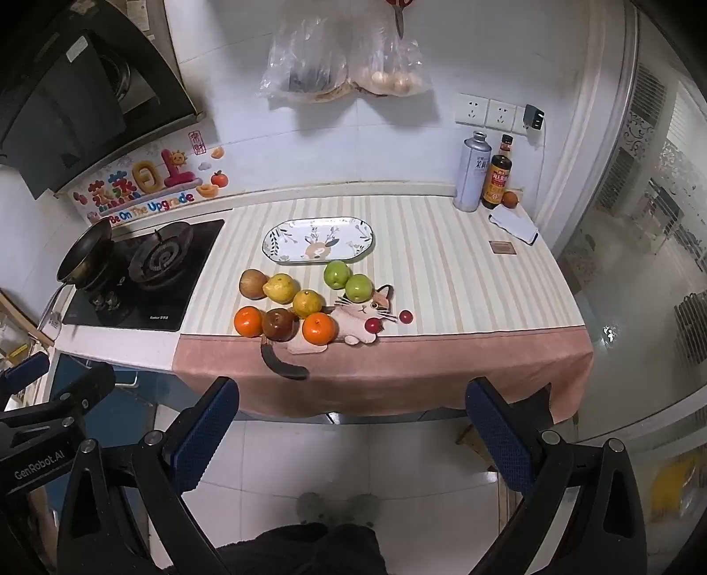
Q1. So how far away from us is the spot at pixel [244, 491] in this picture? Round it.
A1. 97 centimetres.

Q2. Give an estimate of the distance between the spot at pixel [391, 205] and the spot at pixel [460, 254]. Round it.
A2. 26 centimetres.

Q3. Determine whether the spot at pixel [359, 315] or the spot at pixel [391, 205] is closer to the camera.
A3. The spot at pixel [359, 315].

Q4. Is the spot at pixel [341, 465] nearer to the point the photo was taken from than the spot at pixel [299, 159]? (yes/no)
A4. No.

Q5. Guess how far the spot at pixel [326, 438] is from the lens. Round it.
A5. 112 centimetres.

